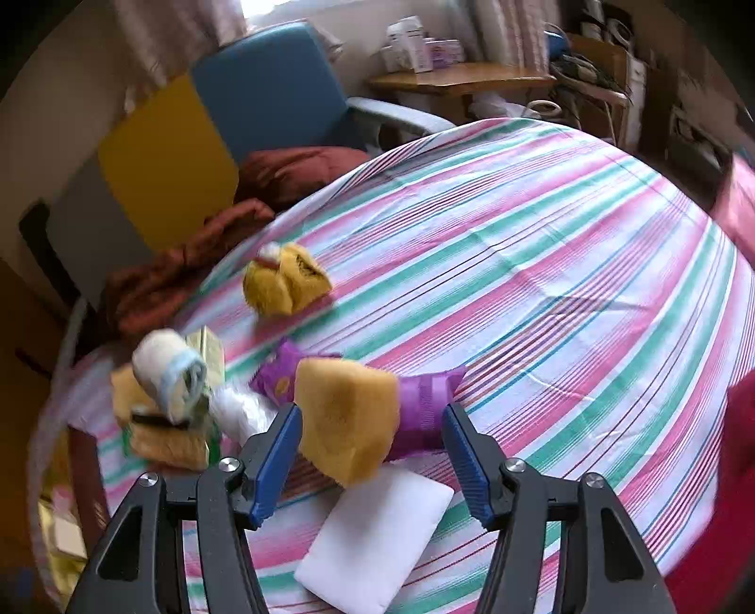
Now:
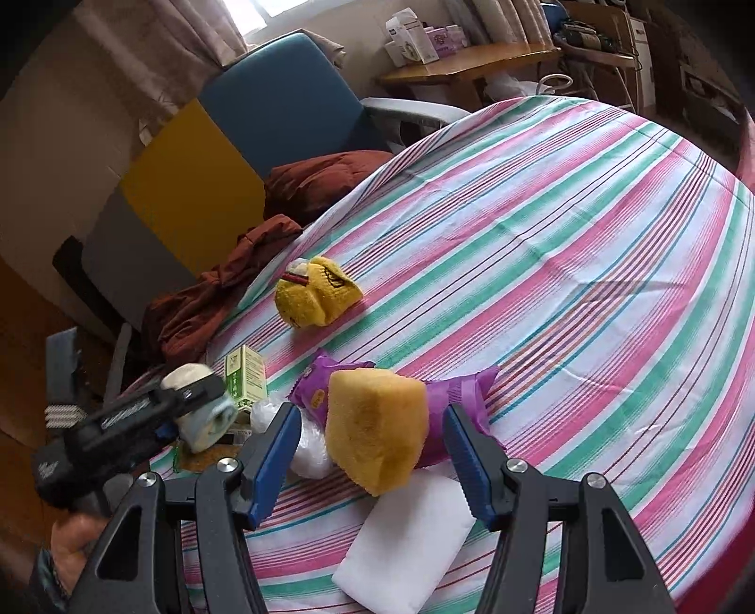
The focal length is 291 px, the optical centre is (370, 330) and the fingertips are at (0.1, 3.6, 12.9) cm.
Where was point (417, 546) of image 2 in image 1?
[385, 543]
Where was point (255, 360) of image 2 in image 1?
[215, 343]
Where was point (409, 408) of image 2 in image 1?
[381, 401]
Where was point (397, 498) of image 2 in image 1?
[363, 492]
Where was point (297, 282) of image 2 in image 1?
[268, 267]
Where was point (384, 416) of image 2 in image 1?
[357, 408]
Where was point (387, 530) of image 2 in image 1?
[352, 526]
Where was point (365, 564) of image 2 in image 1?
[330, 560]
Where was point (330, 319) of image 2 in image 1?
[296, 308]
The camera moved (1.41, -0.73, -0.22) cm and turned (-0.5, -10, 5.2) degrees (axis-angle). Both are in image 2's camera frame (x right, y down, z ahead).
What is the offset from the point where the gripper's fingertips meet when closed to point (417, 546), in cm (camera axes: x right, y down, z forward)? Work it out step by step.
Same point in image 1: (385, 543)
Lens distortion: too large to triangulate
Estimated depth ~ 12.5 cm
Right of the camera ~ 2.6 cm
Down from the camera ~ 11.8 cm
Offset = (right, down, depth) - fingertips = (2.6, 11.8, 12.5) - (0.1, 3.6, 12.9) = (2.5, 8.2, -0.4) cm
Between the fingers? no
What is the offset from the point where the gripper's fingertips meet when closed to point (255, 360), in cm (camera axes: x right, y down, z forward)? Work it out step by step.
Same point in image 1: (215, 343)
Lens distortion: too large to triangulate
Estimated depth ~ 27.2 cm
Right of the camera ~ -11.4 cm
Down from the camera ~ 3.0 cm
Offset = (right, down, depth) - fingertips = (-11.4, 3.0, 27.2) - (0.1, 3.6, 12.9) = (-11.5, -0.6, 14.3) cm
Between the fingers? no
